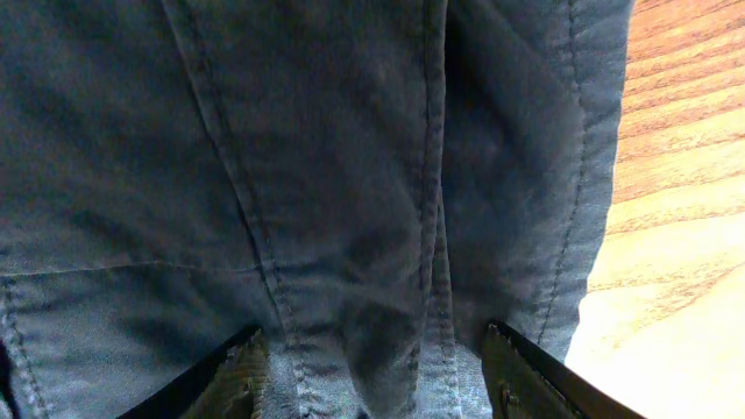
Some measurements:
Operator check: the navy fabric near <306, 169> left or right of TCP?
Easy: left.

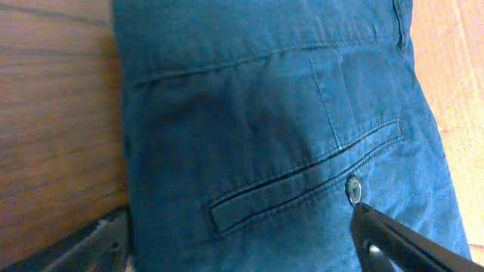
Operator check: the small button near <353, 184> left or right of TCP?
Easy: right.

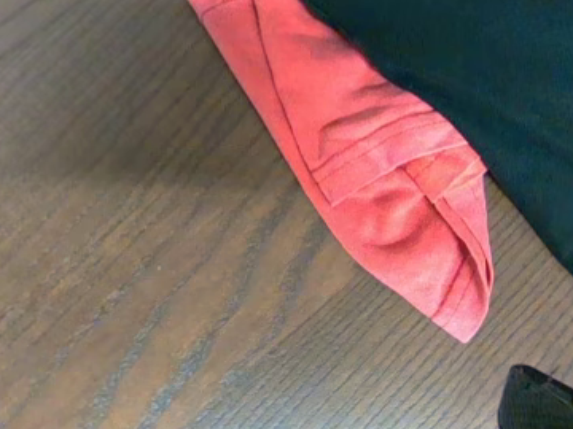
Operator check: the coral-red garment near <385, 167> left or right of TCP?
Easy: right.

